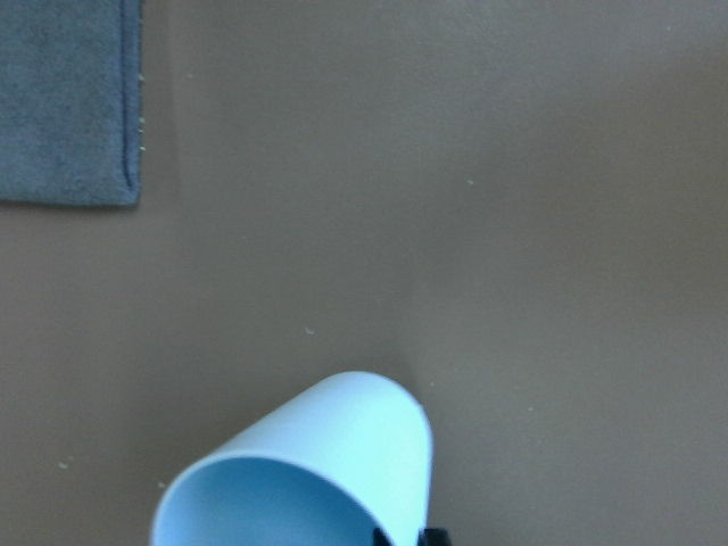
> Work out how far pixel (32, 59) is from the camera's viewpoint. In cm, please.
21.3 cm
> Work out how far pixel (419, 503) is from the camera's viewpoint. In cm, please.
17.2 cm
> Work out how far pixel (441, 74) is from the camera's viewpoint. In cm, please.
21.2 cm
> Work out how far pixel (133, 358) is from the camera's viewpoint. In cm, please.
23.2 cm
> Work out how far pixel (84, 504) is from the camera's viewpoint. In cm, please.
24.1 cm
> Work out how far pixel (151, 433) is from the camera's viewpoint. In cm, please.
23.5 cm
